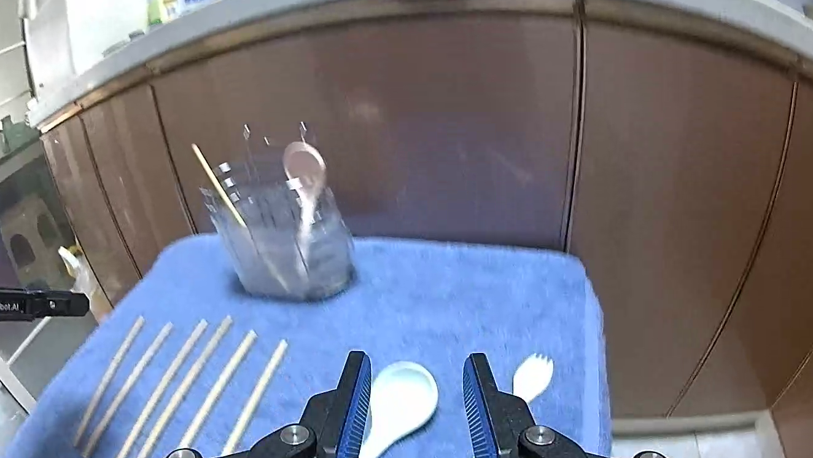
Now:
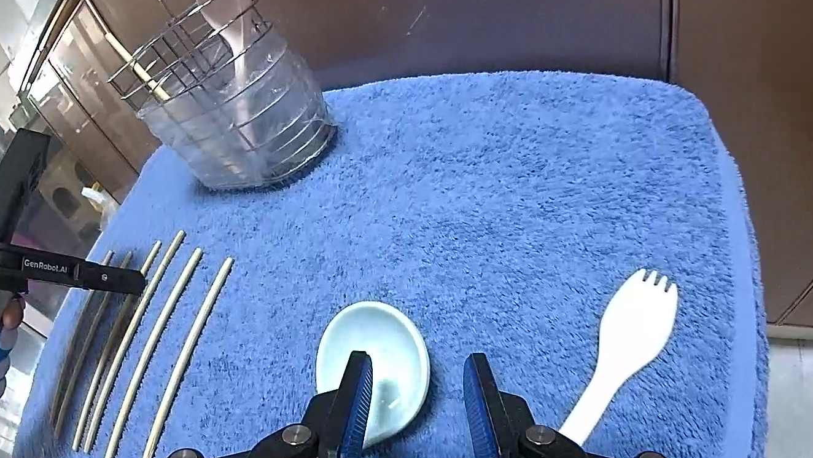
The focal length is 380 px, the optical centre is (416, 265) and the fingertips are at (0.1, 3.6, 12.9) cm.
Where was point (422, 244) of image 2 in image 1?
[418, 345]
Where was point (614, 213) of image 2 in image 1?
[521, 330]
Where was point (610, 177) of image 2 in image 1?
[520, 311]
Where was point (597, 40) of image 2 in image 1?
[521, 226]
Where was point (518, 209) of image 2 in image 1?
[470, 328]
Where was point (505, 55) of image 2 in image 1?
[462, 228]
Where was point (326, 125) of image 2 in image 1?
[349, 264]
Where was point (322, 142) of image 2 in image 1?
[347, 276]
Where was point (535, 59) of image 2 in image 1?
[481, 235]
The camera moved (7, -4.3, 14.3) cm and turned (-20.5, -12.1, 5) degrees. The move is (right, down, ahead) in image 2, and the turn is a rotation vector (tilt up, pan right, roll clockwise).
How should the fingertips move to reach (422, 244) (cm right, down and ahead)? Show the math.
Match in image 1: (418, 345)
Lens distortion: small
Corrected for the turn = (418, 345) rotated by (20.5, 12.1, -5) degrees = (501, 203)
Disparity in x = 501 − 422 = 79 px
Pixels from centre = 501 − 416 = 85 px
Depth = (focal length × move right − pixels from centre × move ahead) / disparity = (380 × 7 − 85 × 14.3) / 79 = (2660 − 1215.5) / 79 = 1444.5 / 79 = 18.3 cm
Right of the camera = (x − centre x) × depth / focal length = (422 − 416) × 18.3 / 380 = 0.3 cm
Down from the camera = (y − centre y) × depth / focal length = (244 − 265) × 18.3 / 380 = -1.0 cm
Offset = (right, down, depth) − fingertips = (0.3, -1.0, 18.3) − (0.1, 3.6, 12.9) = (0.2, -4.6, 5.4) cm
Between the fingers? no
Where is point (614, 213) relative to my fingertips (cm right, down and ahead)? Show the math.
Match in image 1: (521, 330)
Lens distortion: too large to triangulate
Depth by eye ≈ 15.9 cm
Right of the camera ≈ 9.2 cm
Down from the camera ≈ -2.4 cm
Offset = (right, down, depth) − fingertips = (9.2, -2.4, 15.9) − (0.1, 3.6, 12.9) = (9.1, -6.0, 3.0) cm
Between the fingers? no
